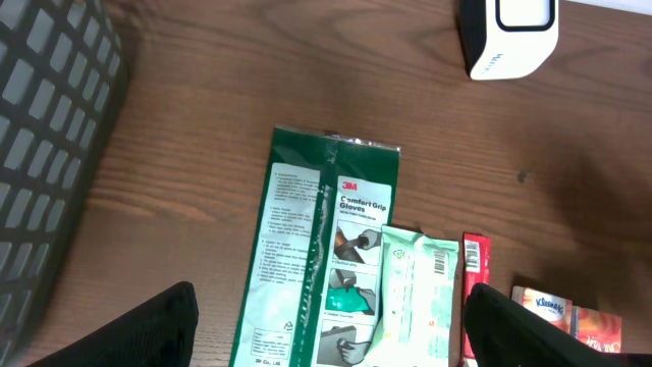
- What is the remaining forward travel for the fingers to reach the orange box at (x=551, y=306)? No need to be exact. Reply in plain English.
- 168 mm in the pointing direction.
- In which direction and by how much should the end effector translate sideways to align with the red packet at (x=596, y=329)? No need to be exact. Reply in plain English.
- Close to 263 mm right.
- How far to the side of the end effector does the orange box at (x=551, y=306) lie? No need to be exact. Reply in plain English.
- That's 222 mm right.
- How much does the wrist need to advance for the fingertips to be even with the red packet at (x=596, y=329)? No need to be exact. Reply in plain English.
- Something like 155 mm.
